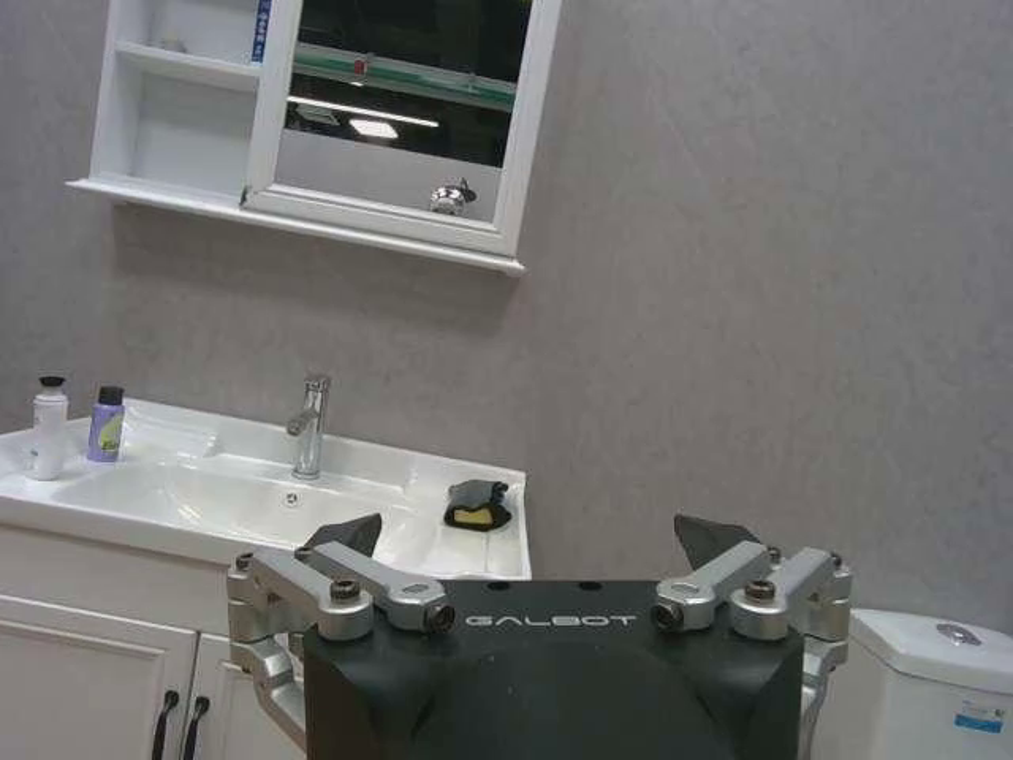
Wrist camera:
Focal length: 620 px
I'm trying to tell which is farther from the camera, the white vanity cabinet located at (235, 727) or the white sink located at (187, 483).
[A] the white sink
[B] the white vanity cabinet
A

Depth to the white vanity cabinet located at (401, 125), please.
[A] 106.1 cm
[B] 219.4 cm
A

